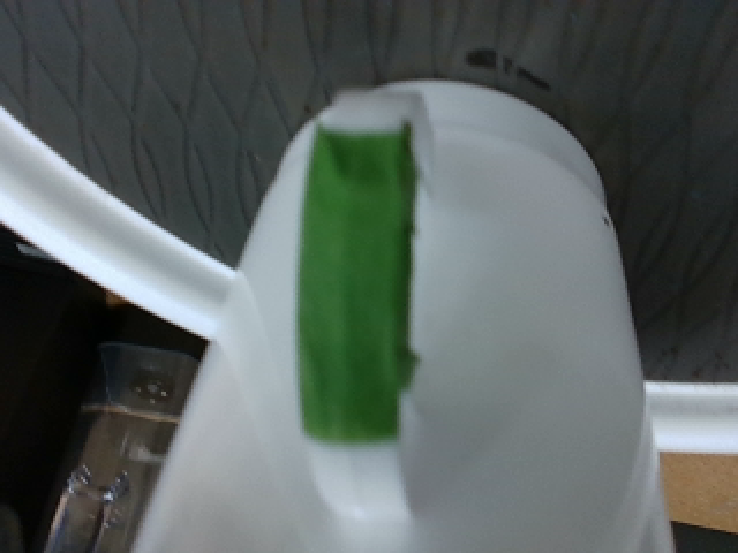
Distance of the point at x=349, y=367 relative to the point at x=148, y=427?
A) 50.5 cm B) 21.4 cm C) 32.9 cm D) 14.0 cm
A
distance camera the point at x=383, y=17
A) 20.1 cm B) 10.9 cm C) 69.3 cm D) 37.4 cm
B
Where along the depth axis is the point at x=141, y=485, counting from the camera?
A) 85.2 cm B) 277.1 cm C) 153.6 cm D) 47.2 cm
D
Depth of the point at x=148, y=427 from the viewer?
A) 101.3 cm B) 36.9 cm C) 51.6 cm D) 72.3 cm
C
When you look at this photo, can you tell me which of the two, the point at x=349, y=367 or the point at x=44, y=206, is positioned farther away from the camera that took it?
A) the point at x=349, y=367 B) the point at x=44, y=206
B
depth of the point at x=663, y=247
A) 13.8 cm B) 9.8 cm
A
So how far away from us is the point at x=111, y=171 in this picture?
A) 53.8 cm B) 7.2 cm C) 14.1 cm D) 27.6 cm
C
